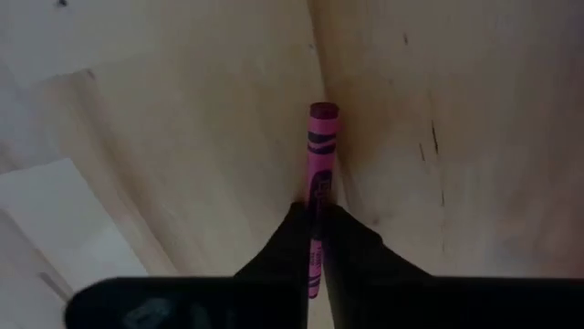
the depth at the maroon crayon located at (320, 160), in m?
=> 0.086 m.
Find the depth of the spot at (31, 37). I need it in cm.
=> 7.4 cm.
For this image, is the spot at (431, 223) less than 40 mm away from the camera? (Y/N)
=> N.
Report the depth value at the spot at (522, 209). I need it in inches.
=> 3.9 in.
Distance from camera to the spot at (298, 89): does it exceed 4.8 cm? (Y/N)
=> Y.
